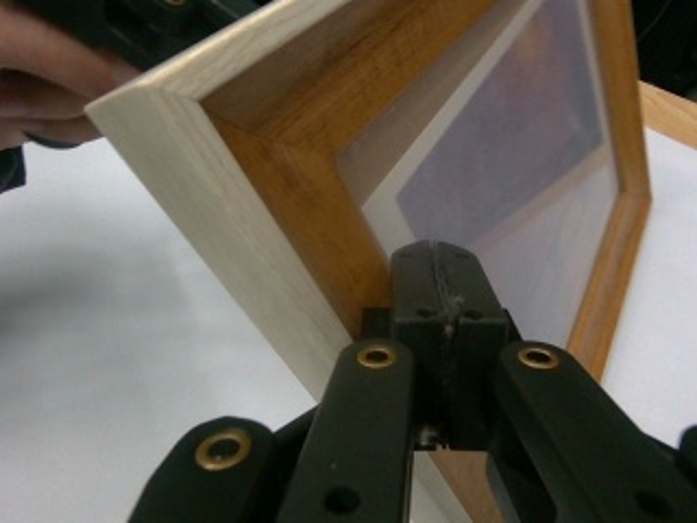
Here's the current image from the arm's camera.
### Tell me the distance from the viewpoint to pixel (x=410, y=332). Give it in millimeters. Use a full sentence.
From the viewpoint of this photo, pixel (x=410, y=332) is 79 millimeters away.

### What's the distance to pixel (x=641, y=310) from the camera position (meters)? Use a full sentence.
In camera coordinates, pixel (x=641, y=310) has a depth of 0.246 meters.

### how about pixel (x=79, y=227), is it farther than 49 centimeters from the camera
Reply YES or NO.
NO

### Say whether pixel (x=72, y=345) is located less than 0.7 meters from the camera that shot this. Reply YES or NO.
YES

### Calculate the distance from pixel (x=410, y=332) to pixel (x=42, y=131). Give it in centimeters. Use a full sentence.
The real-world distance between pixel (x=410, y=332) and pixel (x=42, y=131) is approximately 18.3 centimeters.

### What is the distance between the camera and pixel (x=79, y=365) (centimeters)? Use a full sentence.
The distance between the lens and pixel (x=79, y=365) is 27.5 centimeters.

